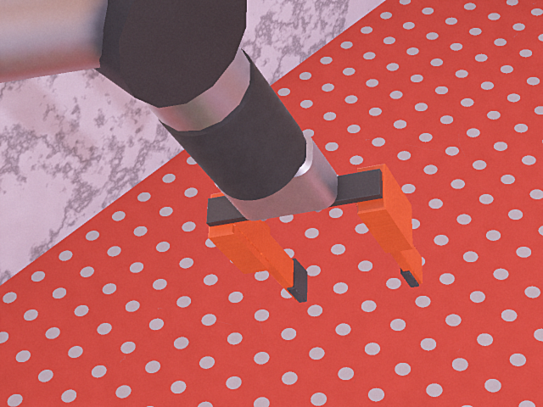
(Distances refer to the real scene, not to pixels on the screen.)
From pixel (177,288) to pixel (422,315) it is 24.0 centimetres.
The estimated depth of pixel (18,119) from the camera is 107.9 centimetres.
In this photo, of pixel (422,315) and pixel (245,82), the more distant one is pixel (422,315).
